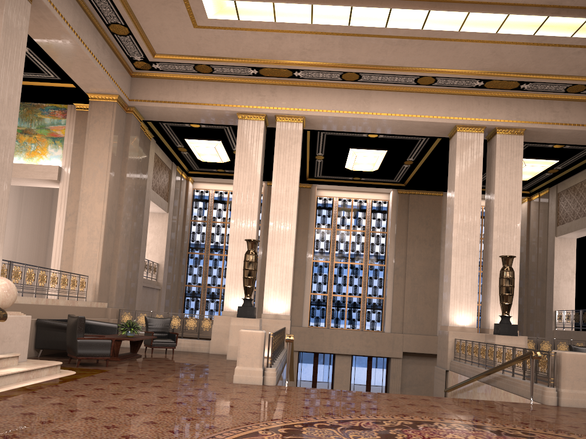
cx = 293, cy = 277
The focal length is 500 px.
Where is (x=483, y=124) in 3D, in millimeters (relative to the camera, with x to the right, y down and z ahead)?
(4953, -3960, 13083)

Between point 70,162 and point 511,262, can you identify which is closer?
point 511,262

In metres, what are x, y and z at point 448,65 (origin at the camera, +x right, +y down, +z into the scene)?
(3.74, -5.09, 12.09)

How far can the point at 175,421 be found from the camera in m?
4.74

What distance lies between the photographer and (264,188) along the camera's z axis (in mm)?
20141

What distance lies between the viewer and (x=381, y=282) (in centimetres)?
2031

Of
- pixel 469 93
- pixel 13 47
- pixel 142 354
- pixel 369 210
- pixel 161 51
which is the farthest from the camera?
pixel 369 210

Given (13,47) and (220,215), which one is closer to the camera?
(13,47)

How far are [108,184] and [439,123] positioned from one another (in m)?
8.64

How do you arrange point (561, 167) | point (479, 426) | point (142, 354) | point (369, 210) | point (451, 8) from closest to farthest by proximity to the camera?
1. point (479, 426)
2. point (451, 8)
3. point (142, 354)
4. point (561, 167)
5. point (369, 210)

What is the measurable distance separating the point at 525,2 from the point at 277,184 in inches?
263

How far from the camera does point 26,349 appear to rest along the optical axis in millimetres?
7319

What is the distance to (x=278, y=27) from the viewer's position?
432 inches

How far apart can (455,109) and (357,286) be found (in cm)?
878

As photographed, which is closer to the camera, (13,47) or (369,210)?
(13,47)

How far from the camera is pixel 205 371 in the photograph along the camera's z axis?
28.8 ft

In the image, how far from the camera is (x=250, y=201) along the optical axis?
1321 centimetres

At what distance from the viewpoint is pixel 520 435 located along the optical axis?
5.21 m

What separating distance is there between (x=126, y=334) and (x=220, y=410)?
5.22 metres

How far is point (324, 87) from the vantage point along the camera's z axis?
43.4 feet

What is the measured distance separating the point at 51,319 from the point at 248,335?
4422mm

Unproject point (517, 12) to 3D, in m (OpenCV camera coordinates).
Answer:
(4.41, -5.23, 9.93)

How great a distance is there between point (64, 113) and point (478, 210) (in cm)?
1130
